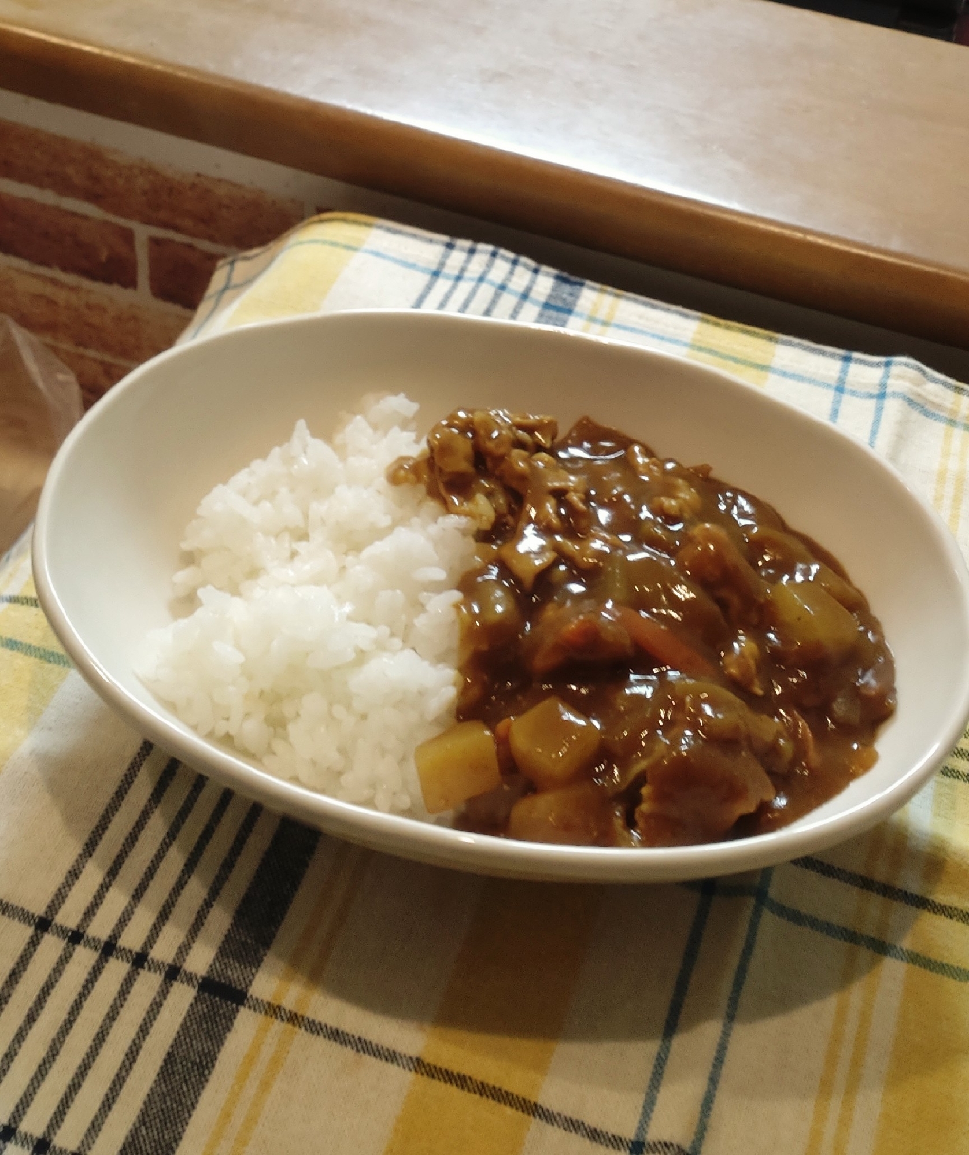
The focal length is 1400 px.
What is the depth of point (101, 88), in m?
0.53
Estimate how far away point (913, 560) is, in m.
0.36
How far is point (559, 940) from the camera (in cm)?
32.8
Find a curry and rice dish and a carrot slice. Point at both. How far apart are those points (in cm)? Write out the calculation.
Curry and rice dish: at (520, 632), depth ≈ 35.1 cm
Carrot slice: at (663, 643), depth ≈ 34.1 cm
Gap across the image ≈ 3.5 cm
Depth gap = 35.1 - 34.1 = 1.0 cm
Total distance = √(gap across the image² + depth gap²) = √(3.5² + 1.0²) = 3.6 cm
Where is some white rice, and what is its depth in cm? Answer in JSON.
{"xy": [322, 613], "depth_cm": 35.3}
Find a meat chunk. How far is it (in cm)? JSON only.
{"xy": [699, 790], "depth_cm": 31.1}
